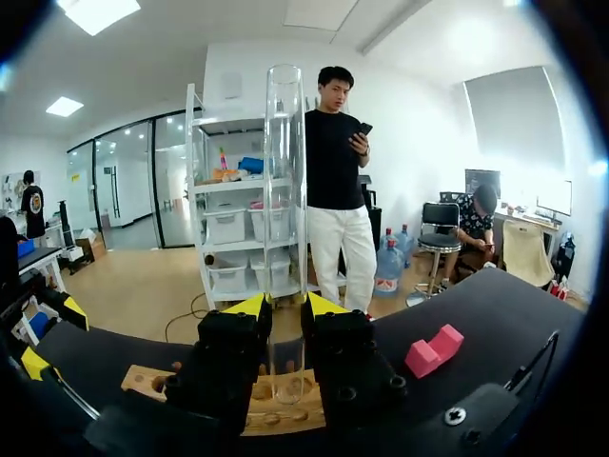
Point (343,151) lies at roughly 1.017 m from the camera.
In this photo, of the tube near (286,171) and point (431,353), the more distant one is point (431,353).
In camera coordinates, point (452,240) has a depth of 1.139 m.
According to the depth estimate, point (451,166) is 2.006 m from the camera.
